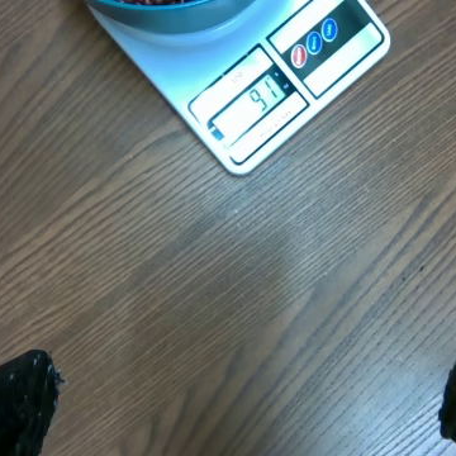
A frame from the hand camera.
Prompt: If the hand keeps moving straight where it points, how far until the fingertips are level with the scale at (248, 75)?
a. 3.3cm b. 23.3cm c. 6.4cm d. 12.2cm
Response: b.

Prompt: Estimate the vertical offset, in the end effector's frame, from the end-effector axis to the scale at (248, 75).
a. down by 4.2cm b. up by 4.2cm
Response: b.

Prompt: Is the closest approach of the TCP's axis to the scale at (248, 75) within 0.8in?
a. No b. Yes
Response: a.

